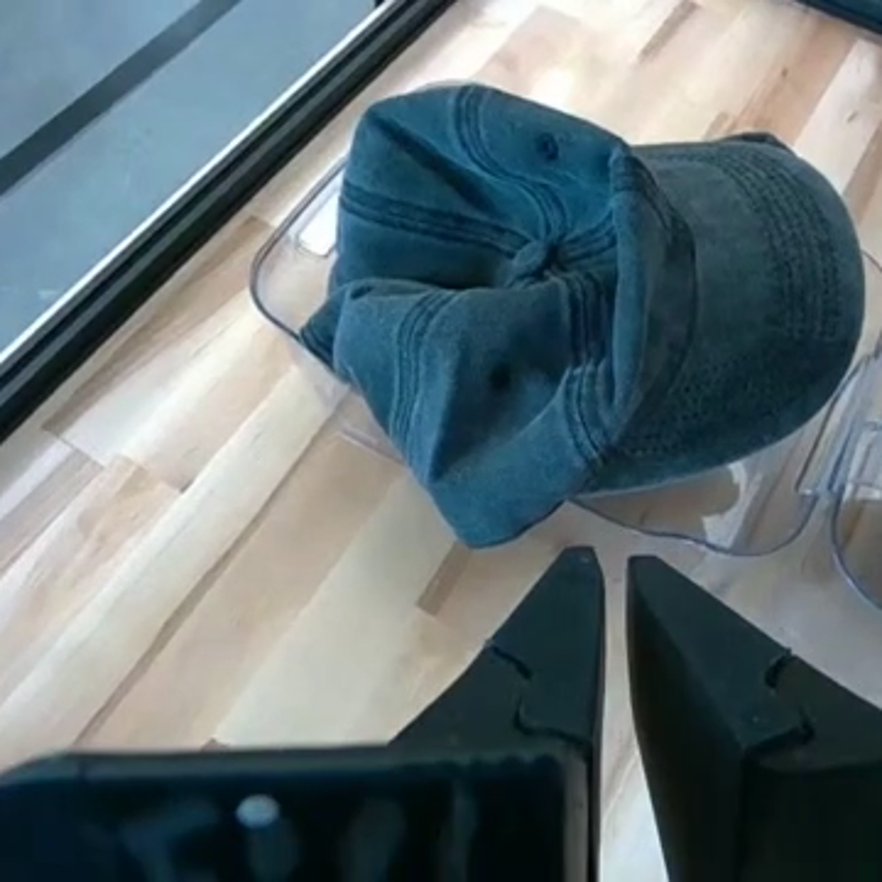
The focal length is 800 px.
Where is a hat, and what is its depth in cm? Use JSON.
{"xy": [584, 327], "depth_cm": 27.4}
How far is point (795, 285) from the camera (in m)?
0.305
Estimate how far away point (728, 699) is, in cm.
6.6
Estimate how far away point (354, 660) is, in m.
0.364
